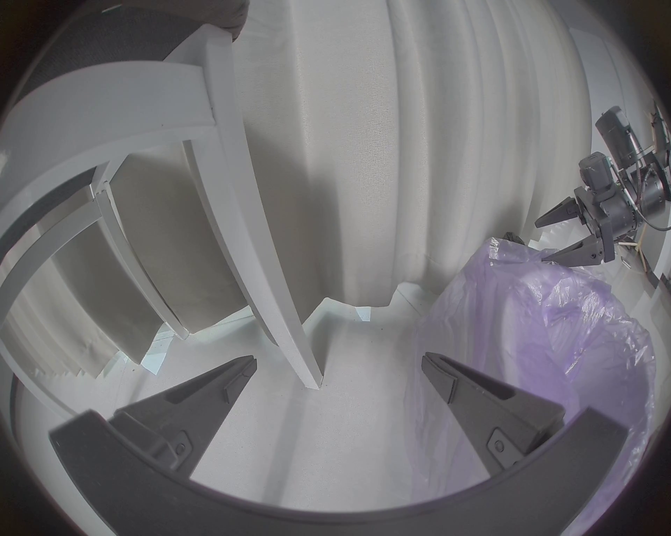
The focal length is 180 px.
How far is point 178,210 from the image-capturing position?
24.2cm

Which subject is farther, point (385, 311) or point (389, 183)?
point (385, 311)

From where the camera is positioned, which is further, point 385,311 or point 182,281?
point 385,311

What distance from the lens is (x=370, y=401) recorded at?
0.247 meters

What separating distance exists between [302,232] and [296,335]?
172 mm

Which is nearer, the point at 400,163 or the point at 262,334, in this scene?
the point at 400,163

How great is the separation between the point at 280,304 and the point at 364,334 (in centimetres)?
25.8

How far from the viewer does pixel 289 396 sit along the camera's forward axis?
0.871ft

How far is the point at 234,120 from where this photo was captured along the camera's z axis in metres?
0.077

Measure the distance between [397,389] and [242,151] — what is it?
1.176 feet

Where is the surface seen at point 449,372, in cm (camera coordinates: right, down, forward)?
(5.2, 4.7, 6.5)

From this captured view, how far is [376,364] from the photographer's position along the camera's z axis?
0.992 feet

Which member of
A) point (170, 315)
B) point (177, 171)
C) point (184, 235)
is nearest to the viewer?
point (177, 171)

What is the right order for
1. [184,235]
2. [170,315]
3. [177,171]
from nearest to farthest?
[177,171] < [184,235] < [170,315]

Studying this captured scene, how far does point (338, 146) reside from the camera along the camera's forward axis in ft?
0.740

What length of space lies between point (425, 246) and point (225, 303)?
1.531ft

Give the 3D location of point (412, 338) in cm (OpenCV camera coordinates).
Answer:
(15.9, 14.4, 33.6)

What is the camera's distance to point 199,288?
32.2 cm

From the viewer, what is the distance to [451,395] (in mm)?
61

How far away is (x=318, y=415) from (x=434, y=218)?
0.411m

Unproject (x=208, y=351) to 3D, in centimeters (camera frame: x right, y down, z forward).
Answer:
(-29.2, 19.6, 34.7)

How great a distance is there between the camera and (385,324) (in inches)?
14.73

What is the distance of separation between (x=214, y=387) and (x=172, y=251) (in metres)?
0.331
